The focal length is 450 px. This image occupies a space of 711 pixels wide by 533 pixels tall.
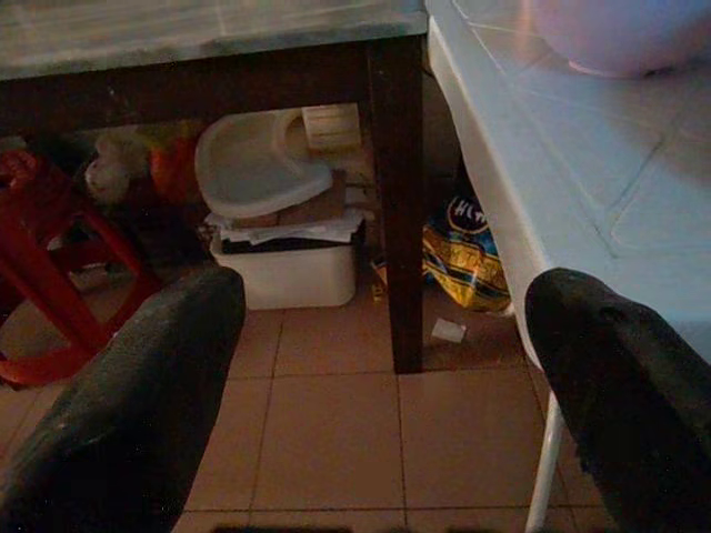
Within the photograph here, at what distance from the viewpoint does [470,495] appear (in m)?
0.759

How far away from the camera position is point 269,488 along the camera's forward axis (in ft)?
2.645

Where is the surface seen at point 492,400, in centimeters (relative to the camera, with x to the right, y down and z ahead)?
(25.4, 25.5, 87.0)

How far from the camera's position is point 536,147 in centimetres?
23.7

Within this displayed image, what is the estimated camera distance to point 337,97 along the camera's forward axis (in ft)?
1.697

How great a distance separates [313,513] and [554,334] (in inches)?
31.39

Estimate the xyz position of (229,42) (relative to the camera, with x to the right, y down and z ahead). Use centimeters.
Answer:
(-13.2, -22.8, 46.1)

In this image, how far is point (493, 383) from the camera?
0.893 m

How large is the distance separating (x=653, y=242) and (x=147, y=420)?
7.21 inches

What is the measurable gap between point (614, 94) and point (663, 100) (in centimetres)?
2.6

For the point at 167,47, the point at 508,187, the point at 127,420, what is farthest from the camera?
the point at 167,47

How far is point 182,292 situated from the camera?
0.083 m

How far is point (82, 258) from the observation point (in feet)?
3.488

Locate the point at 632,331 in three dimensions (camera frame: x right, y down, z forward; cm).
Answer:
(4.3, 1.0, 7.1)

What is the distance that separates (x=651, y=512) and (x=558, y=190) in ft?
0.541

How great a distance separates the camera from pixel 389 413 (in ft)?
2.873

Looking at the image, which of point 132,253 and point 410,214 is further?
point 132,253

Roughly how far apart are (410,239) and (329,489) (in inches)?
18.14

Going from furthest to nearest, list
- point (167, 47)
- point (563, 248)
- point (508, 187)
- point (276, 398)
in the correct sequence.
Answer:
point (276, 398)
point (167, 47)
point (508, 187)
point (563, 248)

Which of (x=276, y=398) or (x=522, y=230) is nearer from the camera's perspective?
(x=522, y=230)

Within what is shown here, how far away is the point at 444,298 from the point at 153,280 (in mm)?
679

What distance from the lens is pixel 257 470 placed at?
83.0 cm

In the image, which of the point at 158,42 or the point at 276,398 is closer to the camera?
the point at 158,42
